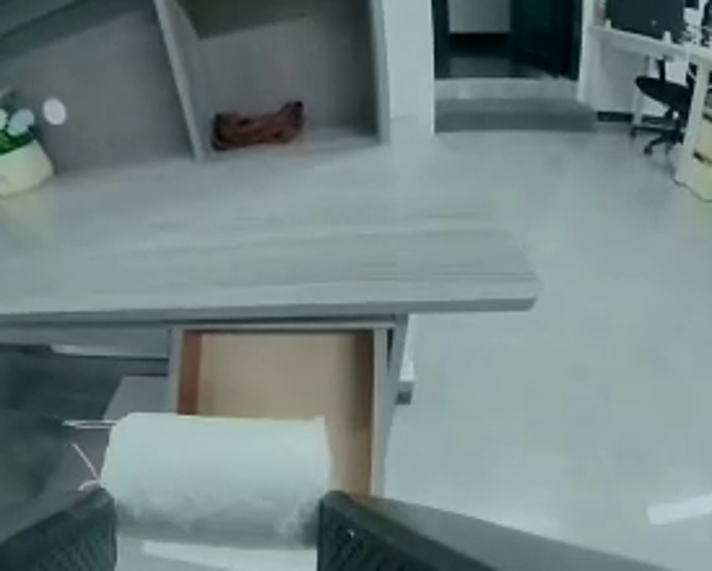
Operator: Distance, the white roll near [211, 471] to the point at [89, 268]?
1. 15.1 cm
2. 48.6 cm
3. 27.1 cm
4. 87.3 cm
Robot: 3. 27.1 cm
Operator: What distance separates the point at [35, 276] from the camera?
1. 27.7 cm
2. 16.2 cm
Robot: 1. 27.7 cm
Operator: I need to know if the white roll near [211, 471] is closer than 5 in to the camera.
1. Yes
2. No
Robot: 1. Yes
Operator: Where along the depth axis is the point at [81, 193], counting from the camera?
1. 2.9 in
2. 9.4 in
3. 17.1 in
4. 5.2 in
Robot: 3. 17.1 in
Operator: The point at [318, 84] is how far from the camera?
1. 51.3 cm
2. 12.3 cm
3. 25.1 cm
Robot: 1. 51.3 cm
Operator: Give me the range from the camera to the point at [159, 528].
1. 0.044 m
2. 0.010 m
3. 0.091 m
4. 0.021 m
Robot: 3. 0.091 m
